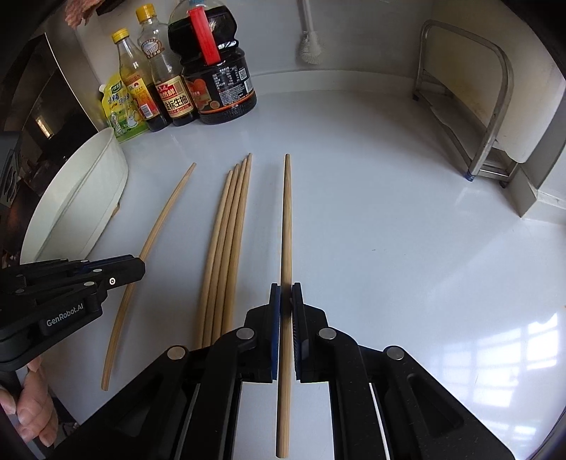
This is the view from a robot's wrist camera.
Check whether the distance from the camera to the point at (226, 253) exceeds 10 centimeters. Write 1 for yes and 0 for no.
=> 1
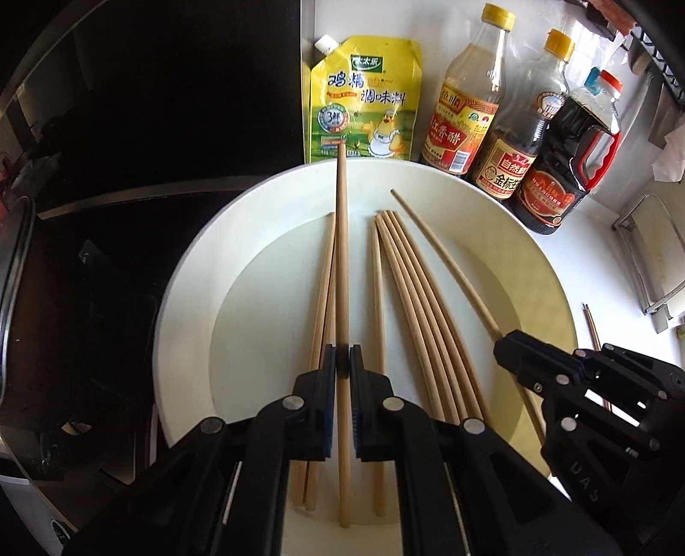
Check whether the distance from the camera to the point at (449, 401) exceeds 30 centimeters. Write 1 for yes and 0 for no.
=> 0
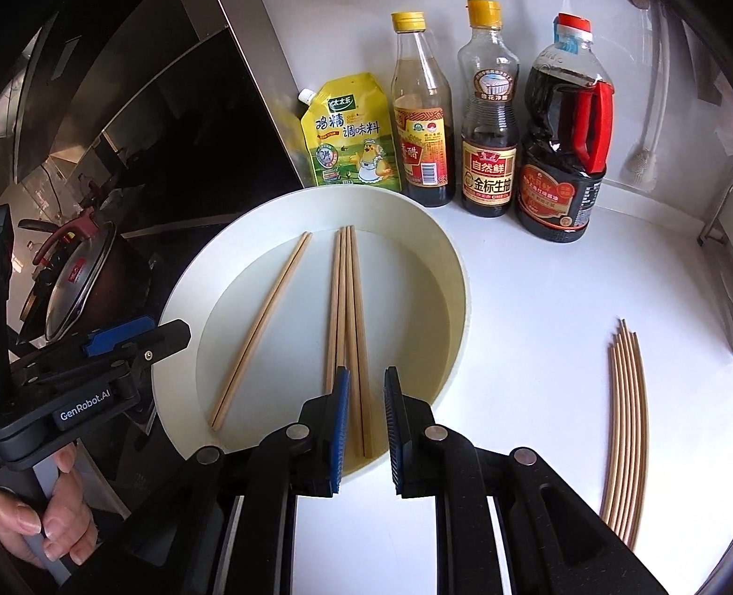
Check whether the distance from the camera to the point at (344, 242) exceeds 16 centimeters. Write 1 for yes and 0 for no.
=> 1
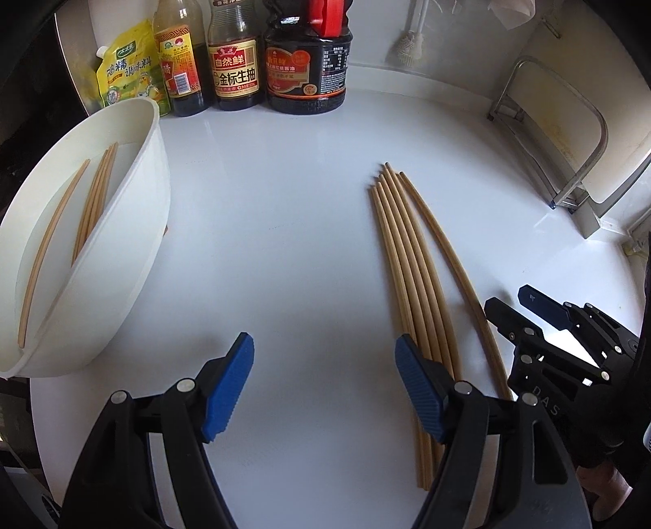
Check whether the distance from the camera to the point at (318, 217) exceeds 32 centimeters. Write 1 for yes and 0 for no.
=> 0
